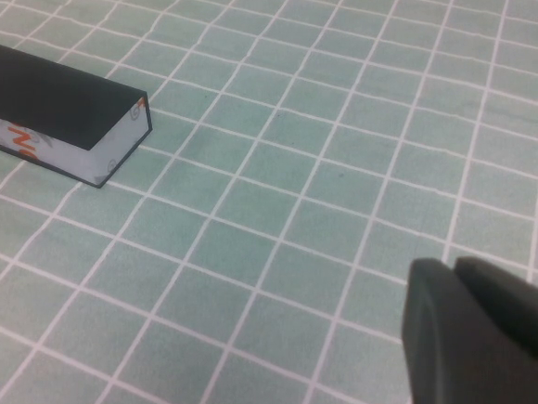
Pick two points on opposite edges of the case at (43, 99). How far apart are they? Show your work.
Physical span ≈ 7.7 cm
Opposite edges: (24, 159), (55, 63)
Span in pixels = √((55 - 24)² + (159 - 63)²) = 101 px
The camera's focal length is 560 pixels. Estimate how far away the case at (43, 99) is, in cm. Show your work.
Distance from the camera = focal length · physical span / span in pixels = 560 · 7.7 / 101 = 42.7 cm
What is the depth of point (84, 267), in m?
0.361
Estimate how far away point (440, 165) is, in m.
0.421
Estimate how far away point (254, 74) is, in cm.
49.8
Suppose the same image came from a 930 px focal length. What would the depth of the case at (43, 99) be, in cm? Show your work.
Distance from the camera = focal length · physical span / span in pixels = 930 · 7.7 / 101 = 70.9 cm
